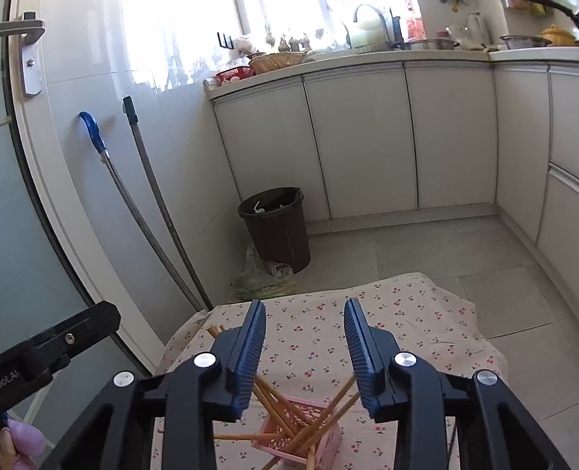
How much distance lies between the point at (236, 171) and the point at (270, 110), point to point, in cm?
32.1 centimetres
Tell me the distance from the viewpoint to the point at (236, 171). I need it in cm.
122.4 centimetres
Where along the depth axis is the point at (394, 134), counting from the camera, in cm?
100.4 centimetres
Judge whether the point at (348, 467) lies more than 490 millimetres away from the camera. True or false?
False
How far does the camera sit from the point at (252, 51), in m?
1.388 metres
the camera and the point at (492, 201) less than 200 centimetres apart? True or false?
True
